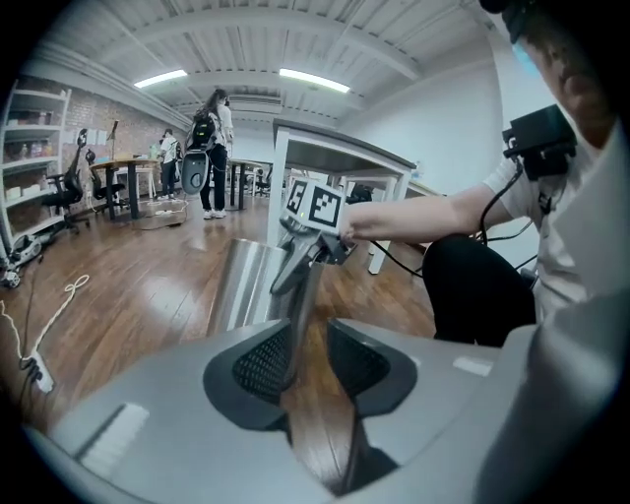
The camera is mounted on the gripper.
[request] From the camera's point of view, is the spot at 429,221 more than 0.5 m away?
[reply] No.
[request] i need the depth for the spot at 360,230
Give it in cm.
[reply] 28.0 cm.
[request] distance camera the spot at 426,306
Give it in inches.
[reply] 26.4 in.
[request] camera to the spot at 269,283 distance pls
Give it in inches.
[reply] 8.6 in.
